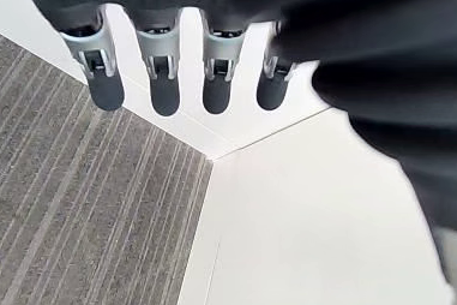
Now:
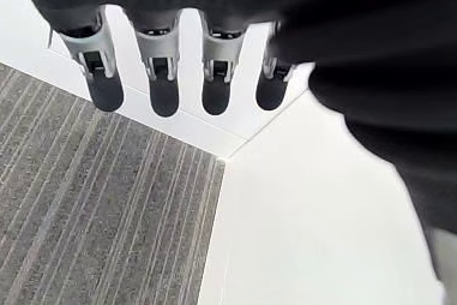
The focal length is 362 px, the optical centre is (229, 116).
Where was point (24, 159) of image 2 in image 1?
[33, 144]
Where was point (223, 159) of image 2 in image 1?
[212, 159]
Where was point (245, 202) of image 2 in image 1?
[236, 206]
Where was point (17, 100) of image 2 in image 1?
[27, 82]
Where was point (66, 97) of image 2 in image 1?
[74, 85]
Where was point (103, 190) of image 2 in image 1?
[104, 180]
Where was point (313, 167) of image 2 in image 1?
[313, 193]
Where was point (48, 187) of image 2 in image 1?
[54, 174]
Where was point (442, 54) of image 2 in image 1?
on the gripper
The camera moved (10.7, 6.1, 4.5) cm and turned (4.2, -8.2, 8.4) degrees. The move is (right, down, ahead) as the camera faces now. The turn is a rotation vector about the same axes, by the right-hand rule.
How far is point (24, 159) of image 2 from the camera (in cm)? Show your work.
Match in image 1: (33, 144)
Lens distortion: small
Without the rotation = (33, 144) rotated by (-4.2, 8.2, -8.4) degrees = (101, 192)
Shift in x = 101 - 24 = 77 px
Pixels from centre = 101 - 229 = -128 px
Depth = (focal length * move right - pixels from centre * move ahead) / shift = (362 * 10.7 - (-128) * 4.5) / 77 = (3873.4 - (-576)) / 77 = 4449.4 / 77 = 57.8 cm
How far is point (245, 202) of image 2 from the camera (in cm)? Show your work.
Match in image 1: (236, 206)
Lens distortion: small
Without the rotation = (236, 206) rotated by (-4.2, 8.2, -8.4) degrees = (305, 230)
Shift in x = 305 - 245 = 60 px
Pixels from centre = 305 - 229 = 76 px
Depth = (focal length * move right - pixels from centre * move ahead) / shift = (362 * 10.7 - 76 * 4.5) / 60 = (3873.4 - 342) / 60 = 3531.4 / 60 = 58.9 cm
